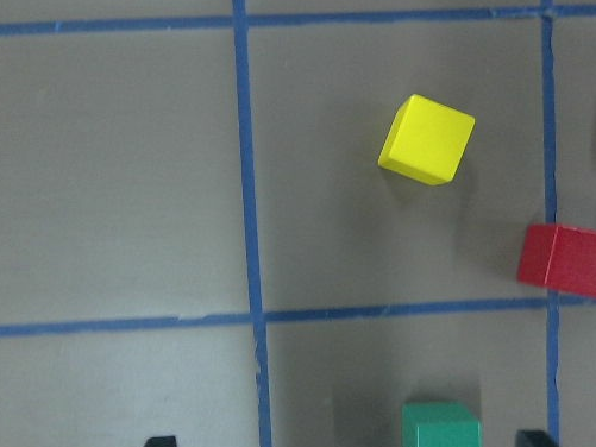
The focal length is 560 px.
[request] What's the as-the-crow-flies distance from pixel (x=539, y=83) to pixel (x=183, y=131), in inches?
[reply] 11.2 inches
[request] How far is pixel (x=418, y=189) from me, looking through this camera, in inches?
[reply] 17.7 inches
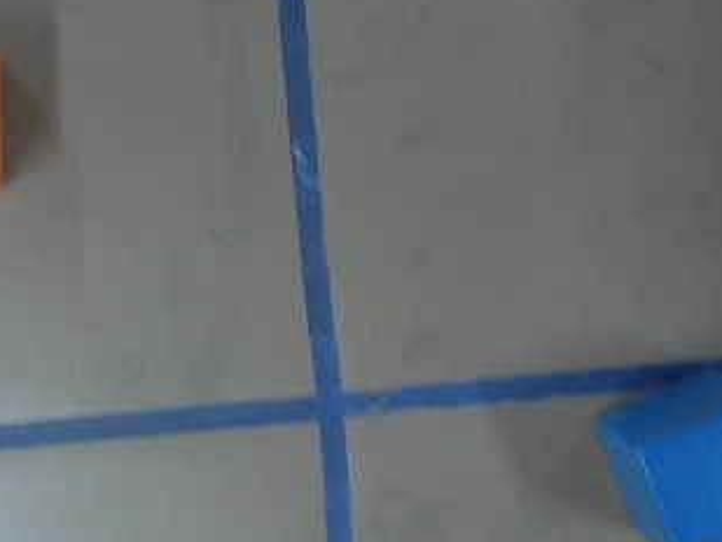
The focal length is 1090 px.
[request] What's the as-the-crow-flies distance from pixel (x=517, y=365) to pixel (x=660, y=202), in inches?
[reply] 3.1 inches
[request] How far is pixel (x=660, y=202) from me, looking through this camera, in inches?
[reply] 16.2 inches
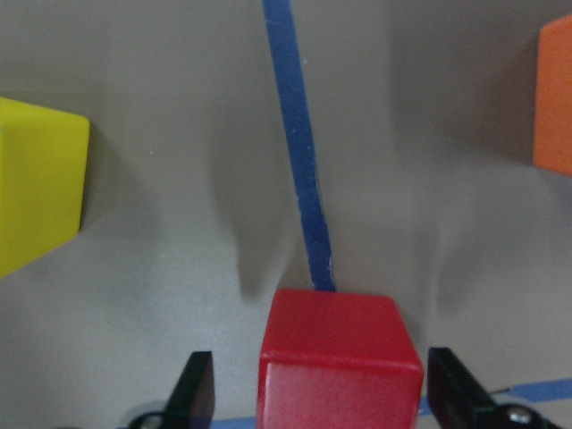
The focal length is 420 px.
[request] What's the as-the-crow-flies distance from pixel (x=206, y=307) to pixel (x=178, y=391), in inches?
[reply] 2.0 inches
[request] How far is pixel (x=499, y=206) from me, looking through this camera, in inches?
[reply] 6.1 inches
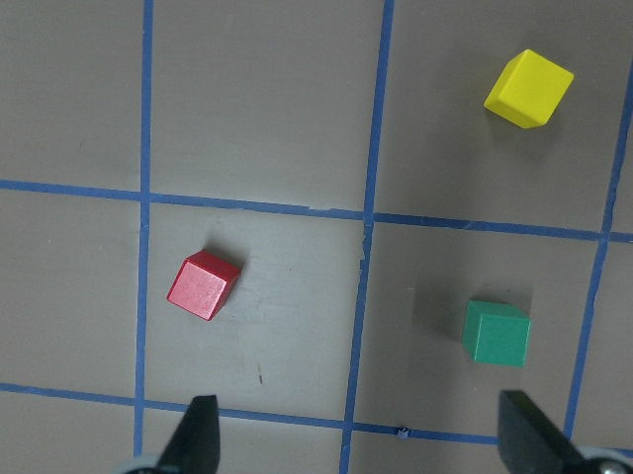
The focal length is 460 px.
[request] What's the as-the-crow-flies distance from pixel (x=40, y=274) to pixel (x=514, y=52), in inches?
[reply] 22.1 inches
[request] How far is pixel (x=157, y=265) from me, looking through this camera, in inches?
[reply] 20.3 inches
